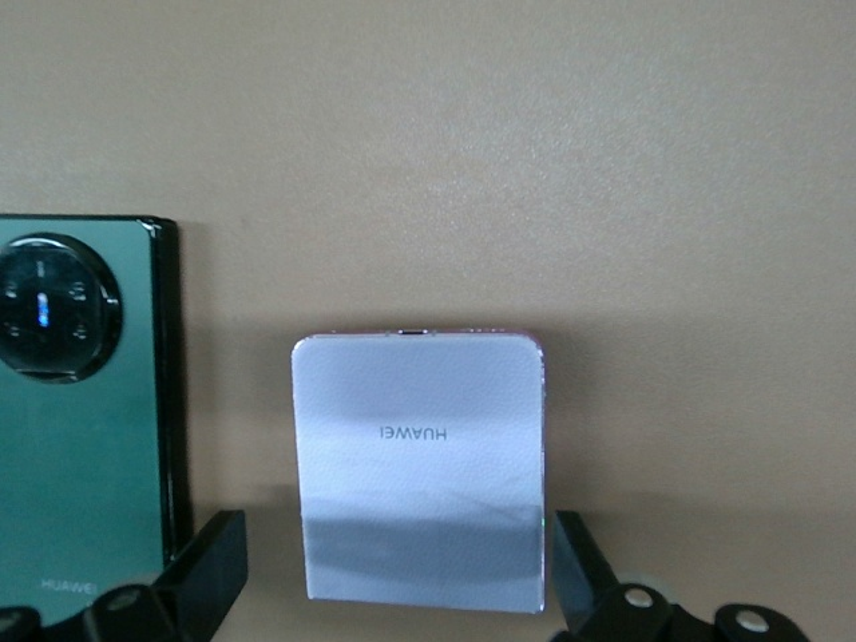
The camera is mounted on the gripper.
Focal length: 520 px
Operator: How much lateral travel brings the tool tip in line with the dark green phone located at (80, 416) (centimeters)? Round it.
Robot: 10 left
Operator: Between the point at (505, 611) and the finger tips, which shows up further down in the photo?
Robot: the point at (505, 611)
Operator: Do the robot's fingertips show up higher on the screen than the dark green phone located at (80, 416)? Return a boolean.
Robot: false
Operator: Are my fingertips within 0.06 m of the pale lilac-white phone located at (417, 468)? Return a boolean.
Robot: true
